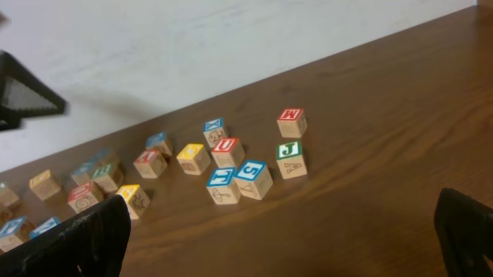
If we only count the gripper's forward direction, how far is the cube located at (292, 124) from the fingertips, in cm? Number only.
29.5
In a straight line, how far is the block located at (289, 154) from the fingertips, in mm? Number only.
252
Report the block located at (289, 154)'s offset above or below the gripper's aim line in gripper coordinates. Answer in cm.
down by 11.7
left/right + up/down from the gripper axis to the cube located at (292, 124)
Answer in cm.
right by 2.0, then down by 11.4
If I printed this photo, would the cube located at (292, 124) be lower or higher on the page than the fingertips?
higher
